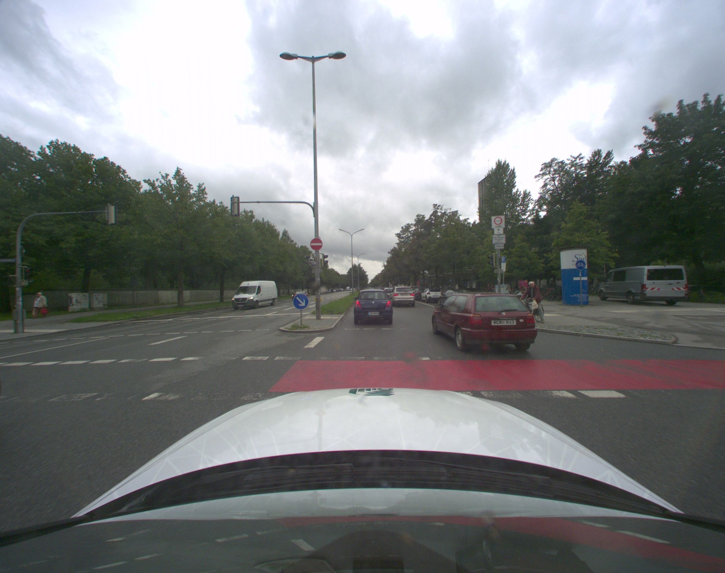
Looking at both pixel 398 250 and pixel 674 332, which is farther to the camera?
pixel 398 250

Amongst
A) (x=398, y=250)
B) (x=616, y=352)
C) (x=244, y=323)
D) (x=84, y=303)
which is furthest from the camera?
(x=398, y=250)

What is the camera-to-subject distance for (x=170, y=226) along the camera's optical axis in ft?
77.7

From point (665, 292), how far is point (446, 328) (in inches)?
646

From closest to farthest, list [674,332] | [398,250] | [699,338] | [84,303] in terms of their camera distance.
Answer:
1. [699,338]
2. [674,332]
3. [84,303]
4. [398,250]

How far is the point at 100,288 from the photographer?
32.3m

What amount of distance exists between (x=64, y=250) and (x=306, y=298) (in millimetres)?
29067

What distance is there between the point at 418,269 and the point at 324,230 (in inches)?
1152

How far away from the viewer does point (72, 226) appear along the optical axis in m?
21.6

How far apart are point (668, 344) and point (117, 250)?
34741 millimetres

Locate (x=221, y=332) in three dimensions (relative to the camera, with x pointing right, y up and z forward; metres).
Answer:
(-5.48, -1.77, 10.18)

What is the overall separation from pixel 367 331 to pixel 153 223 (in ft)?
77.5

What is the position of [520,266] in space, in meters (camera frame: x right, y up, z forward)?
(15.17, 1.80, 26.85)

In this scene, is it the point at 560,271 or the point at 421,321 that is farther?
the point at 560,271

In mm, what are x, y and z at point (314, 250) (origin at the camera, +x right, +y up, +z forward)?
(-2547, 1596, 12927)

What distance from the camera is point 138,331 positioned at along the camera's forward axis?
12.0 meters

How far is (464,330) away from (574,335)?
4.85 metres

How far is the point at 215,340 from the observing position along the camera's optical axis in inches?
331

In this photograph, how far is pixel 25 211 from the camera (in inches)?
800

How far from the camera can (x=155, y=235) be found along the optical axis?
24.5 meters

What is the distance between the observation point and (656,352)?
242 inches

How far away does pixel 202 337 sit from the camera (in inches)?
365

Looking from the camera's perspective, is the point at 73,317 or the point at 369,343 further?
the point at 73,317
